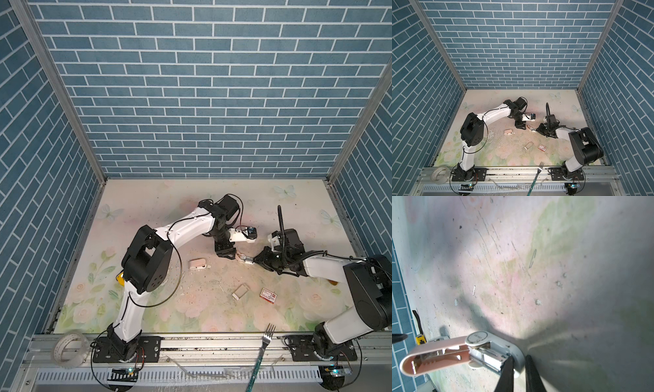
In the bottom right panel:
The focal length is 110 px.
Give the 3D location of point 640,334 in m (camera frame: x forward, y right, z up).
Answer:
(0.052, 0.053, -0.017)

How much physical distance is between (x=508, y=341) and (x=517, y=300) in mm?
43

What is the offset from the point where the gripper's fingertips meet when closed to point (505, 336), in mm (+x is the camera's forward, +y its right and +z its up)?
(17, -12, 14)

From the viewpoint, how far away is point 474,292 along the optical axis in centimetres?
13.2

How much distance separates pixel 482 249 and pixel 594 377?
13.0 centimetres

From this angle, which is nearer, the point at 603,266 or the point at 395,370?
the point at 603,266

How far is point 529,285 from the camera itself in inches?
3.30

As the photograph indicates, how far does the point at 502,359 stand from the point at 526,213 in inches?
4.16

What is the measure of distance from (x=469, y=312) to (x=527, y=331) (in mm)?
95

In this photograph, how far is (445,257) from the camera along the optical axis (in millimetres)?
169

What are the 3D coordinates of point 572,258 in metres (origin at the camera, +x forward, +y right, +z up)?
(0.065, 0.028, 0.019)

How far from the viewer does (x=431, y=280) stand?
0.756ft

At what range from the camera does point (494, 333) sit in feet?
0.392

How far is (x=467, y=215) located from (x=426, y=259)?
182 mm

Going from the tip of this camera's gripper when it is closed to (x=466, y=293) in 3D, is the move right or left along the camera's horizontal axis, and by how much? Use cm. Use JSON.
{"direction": "left", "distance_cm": 7.0}

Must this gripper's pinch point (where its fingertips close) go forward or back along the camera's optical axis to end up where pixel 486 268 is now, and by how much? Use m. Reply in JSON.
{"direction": "forward", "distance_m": 0.019}

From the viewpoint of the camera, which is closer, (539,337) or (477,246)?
(539,337)

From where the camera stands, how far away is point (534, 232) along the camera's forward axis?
0.076 m

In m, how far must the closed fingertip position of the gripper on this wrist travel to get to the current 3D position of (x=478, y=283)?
0.086

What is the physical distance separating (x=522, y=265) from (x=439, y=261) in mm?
178

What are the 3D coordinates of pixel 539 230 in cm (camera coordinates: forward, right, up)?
(7.4, 1.1, 3.8)

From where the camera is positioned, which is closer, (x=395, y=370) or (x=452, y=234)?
(x=452, y=234)

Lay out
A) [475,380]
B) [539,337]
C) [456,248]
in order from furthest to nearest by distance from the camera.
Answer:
[475,380] > [456,248] > [539,337]

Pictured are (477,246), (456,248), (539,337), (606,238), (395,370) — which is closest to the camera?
(606,238)

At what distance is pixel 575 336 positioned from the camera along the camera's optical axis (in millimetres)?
69

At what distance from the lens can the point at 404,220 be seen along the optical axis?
295 mm

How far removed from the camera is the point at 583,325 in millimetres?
66
